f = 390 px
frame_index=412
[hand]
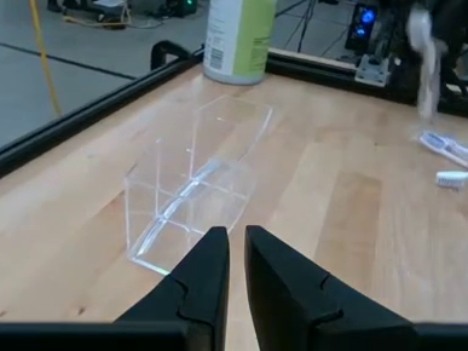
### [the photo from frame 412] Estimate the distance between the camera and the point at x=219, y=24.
about 62.2 cm

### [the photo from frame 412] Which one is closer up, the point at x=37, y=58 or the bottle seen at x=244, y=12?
the bottle seen at x=244, y=12

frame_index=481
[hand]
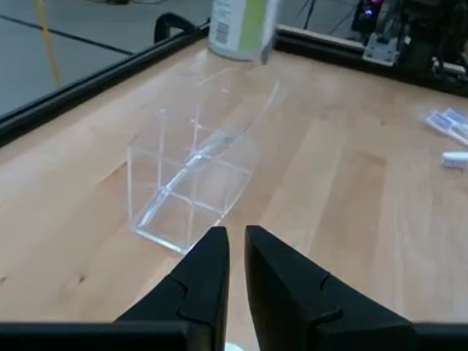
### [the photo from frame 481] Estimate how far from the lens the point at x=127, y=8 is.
about 390.0 cm

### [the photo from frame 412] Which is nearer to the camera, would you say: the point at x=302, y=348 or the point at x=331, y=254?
the point at x=302, y=348

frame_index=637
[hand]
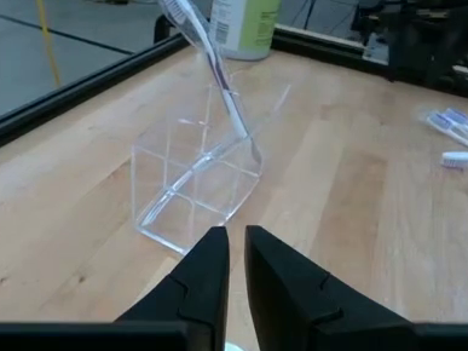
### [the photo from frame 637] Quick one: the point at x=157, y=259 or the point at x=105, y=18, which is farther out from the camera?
the point at x=105, y=18

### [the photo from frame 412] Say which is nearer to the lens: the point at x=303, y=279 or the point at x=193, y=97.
the point at x=303, y=279

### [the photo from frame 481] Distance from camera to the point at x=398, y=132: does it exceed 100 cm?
no

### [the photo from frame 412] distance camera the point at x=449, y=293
about 32.4 cm

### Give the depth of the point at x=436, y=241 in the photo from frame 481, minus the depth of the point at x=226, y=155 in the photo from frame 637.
-5.4 cm

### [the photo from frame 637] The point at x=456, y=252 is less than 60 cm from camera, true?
yes

